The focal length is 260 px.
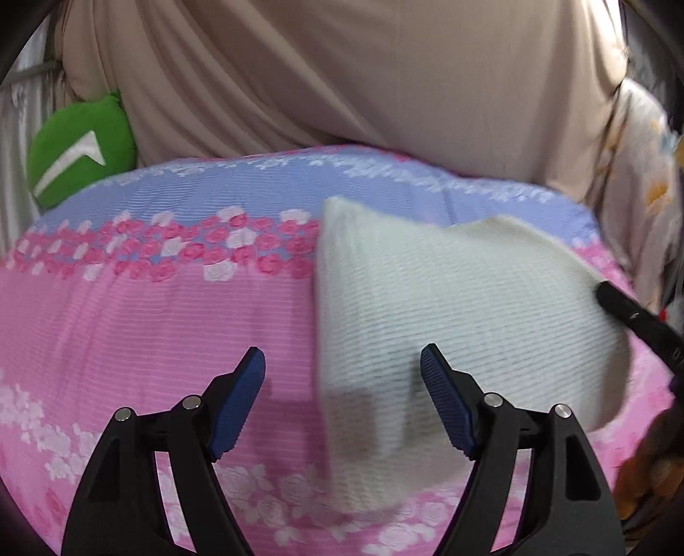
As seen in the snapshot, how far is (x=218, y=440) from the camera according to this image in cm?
6.2

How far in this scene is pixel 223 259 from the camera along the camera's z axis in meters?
0.287

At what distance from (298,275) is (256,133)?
0.441 meters

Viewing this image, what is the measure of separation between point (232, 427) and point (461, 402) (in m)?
0.075

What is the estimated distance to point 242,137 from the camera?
524mm

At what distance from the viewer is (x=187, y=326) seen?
219 mm

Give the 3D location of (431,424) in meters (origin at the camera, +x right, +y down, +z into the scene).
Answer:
(0.046, 0.071, 0.112)

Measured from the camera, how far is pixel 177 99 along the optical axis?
41.2 centimetres

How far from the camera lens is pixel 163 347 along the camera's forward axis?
0.200m

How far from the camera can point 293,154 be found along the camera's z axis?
469 millimetres

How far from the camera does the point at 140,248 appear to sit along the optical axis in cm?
27.8

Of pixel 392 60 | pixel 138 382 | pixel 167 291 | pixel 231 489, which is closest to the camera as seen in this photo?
pixel 231 489

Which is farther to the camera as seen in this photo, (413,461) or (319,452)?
(319,452)

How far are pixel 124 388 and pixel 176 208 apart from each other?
27.5cm

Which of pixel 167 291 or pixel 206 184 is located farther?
pixel 206 184

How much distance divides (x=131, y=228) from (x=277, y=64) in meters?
0.394

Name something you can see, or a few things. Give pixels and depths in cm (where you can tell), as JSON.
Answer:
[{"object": "white knit sweater", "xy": [449, 299]}, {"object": "beige curtain", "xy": [342, 77], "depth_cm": 39.6}, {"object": "green cushion", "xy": [81, 154]}, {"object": "brown plush toy", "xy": [654, 461]}]

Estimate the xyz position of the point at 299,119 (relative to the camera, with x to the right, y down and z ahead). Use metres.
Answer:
(-0.088, -0.359, 0.504)
